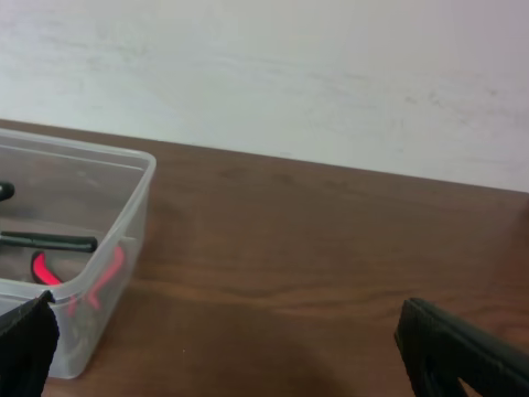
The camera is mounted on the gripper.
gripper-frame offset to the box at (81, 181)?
145 millimeters to the left, 63 millimeters down, 259 millimeters forward
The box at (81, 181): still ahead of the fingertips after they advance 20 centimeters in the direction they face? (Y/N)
Y
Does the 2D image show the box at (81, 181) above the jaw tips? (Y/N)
Y
